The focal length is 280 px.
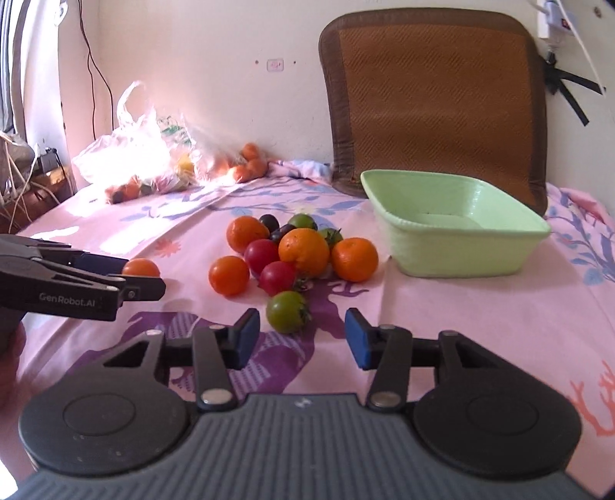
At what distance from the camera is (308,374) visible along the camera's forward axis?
0.483 feet

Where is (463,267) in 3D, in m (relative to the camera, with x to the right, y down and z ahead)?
(0.130, 0.016, 0.202)

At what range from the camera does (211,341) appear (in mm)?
82

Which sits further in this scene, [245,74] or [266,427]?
[245,74]

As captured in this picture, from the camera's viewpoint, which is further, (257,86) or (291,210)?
(257,86)

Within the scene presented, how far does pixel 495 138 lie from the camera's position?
350mm

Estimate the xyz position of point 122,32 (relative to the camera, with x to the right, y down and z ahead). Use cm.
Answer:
(-45.9, -55.4, 47.7)

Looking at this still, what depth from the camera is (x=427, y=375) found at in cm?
13.8

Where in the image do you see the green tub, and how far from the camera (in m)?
(454, 239), 0.183 m

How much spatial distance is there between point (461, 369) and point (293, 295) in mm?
120

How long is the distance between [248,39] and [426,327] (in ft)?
1.768

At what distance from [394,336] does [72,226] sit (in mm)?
474

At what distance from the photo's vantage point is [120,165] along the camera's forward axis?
45.3cm

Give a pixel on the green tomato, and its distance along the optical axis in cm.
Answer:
(287,312), 16.7 cm

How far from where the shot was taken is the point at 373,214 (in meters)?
0.330

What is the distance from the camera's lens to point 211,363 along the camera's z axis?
0.070 meters

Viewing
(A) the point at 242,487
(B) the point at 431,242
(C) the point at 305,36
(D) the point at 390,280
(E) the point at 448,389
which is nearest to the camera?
(A) the point at 242,487

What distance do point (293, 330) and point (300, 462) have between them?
0.132m

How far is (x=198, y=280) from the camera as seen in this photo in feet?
0.748

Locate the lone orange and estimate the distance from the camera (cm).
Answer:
(140,268), 20.9 cm
